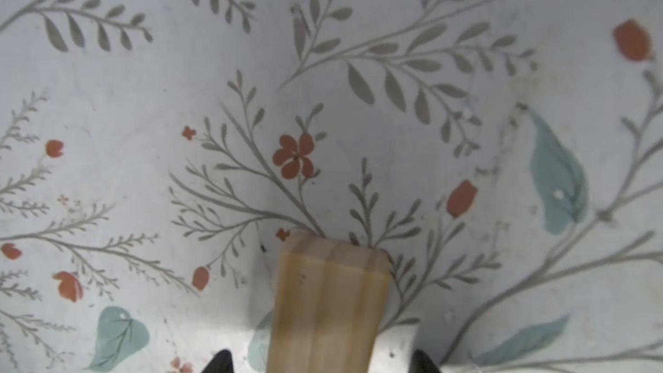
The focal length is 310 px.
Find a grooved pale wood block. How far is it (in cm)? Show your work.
Location: (333, 276)
Edge pixels: (271, 336), (370, 357)
Span in the image = √((370 − 271)² + (357 − 336)²) = 101 px
Actual span ≈ 2.7 cm
Depth = focal length × actual span ÷ span in the image = 310 × 2.7 ÷ 101 = 8.3 cm
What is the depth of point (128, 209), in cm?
10.3
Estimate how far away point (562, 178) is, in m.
0.082
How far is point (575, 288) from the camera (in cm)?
8.7
